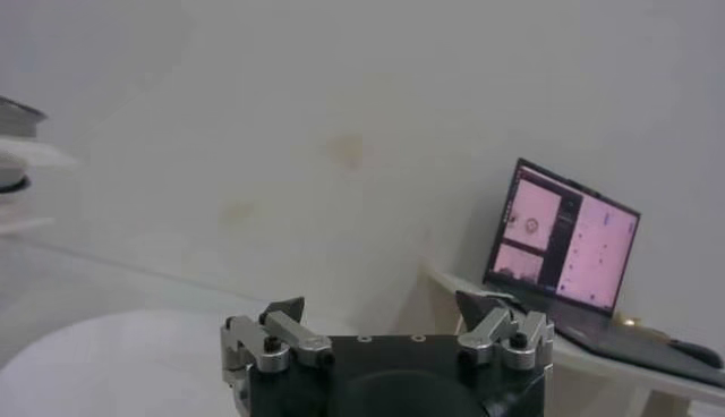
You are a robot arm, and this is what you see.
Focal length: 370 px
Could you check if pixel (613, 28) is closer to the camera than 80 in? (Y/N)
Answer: Y
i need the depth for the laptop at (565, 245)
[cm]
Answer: 78.9 cm
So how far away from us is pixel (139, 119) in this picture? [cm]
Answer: 62.6 cm
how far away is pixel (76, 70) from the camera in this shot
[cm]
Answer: 59.5 cm
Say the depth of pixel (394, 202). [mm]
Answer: 759 mm
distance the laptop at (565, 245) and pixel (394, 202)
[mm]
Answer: 379 mm
